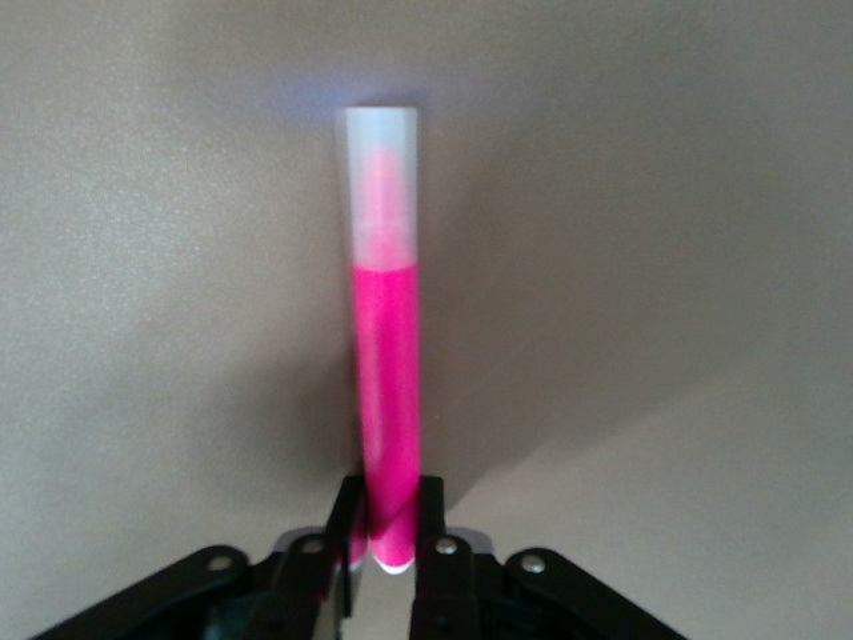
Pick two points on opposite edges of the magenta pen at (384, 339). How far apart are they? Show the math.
Actual span ≈ 1.6 cm
Edges: (355, 340), (416, 339)
Apparent span = √((416 − 355)² + (340 − 339)²) = 61 px
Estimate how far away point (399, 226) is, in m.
0.121
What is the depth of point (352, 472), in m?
0.155
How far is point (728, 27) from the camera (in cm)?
12.1
